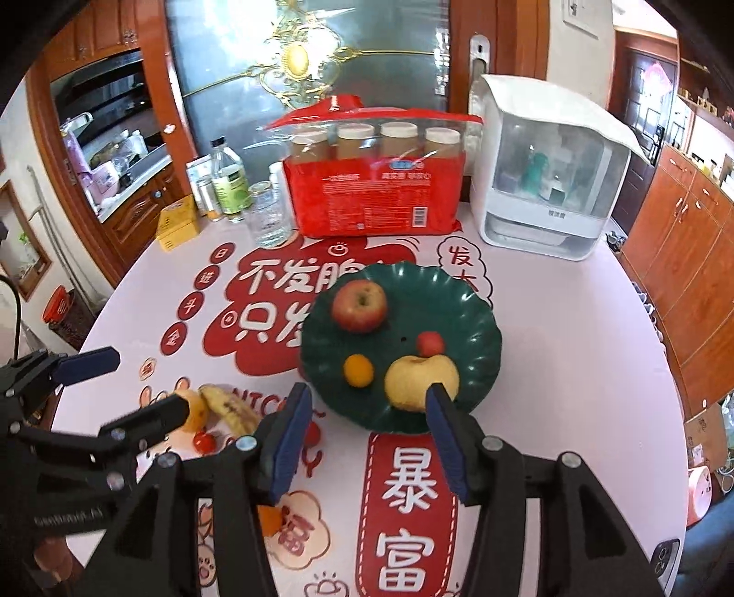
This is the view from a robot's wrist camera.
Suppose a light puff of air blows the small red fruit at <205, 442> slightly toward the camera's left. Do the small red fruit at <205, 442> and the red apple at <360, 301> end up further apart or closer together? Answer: Further apart.
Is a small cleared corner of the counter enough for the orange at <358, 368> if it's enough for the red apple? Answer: Yes.
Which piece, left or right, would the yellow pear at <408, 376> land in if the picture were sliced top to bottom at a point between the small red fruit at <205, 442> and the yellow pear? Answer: Right.
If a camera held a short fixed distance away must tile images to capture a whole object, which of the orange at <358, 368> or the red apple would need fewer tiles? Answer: The orange.
